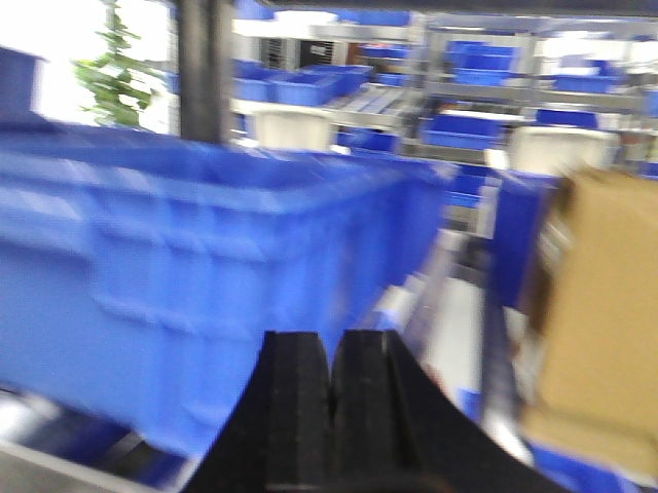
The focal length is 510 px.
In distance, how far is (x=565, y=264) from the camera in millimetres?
337

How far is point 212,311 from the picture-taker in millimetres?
292

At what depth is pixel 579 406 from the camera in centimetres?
34.6

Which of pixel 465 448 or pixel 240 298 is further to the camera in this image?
pixel 240 298

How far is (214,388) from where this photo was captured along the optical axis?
302 mm

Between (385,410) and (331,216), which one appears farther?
(331,216)

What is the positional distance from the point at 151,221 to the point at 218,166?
46.4 centimetres

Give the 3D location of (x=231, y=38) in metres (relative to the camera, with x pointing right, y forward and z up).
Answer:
(-0.167, 0.868, 0.328)

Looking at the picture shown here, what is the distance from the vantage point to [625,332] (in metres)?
0.33

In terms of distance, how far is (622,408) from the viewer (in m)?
0.33

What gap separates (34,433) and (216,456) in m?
0.34

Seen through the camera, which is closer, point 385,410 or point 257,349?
point 385,410

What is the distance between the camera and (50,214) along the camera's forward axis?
11.48 inches

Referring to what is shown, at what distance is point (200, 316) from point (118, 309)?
0.05m

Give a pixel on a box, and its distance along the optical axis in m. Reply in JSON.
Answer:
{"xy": [601, 309], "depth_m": 0.331}

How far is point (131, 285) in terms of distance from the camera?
29.9 centimetres

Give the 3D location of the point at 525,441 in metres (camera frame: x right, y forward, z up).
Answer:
(0.147, 0.382, -0.159)

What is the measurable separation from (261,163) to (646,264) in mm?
505
